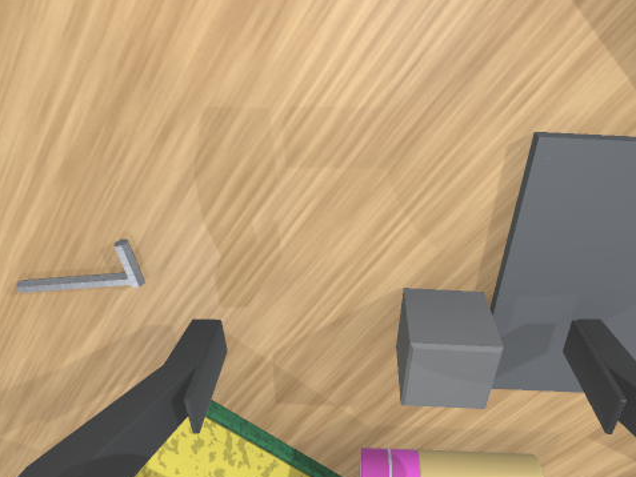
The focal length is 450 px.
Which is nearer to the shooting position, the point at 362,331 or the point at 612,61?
the point at 612,61

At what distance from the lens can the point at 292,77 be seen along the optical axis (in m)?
0.103

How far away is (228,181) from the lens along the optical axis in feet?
0.389

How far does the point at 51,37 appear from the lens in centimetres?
10.3

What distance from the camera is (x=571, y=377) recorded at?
14.1 cm

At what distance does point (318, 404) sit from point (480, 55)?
4.93 inches

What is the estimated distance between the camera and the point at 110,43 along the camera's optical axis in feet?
0.337

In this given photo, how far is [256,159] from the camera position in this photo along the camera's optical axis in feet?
0.375

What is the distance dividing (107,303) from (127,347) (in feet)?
0.061

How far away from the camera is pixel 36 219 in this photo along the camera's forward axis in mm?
130

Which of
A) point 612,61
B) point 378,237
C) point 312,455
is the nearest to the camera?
point 612,61

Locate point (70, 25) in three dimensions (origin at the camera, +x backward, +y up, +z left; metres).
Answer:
(-0.102, 0.046, 0.053)

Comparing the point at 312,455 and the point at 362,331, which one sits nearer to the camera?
the point at 362,331

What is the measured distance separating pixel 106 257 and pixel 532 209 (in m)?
0.118

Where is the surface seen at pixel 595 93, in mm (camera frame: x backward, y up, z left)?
(-97, 33, -64)

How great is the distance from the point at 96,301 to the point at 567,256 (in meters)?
0.138

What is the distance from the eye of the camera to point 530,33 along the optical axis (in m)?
0.092
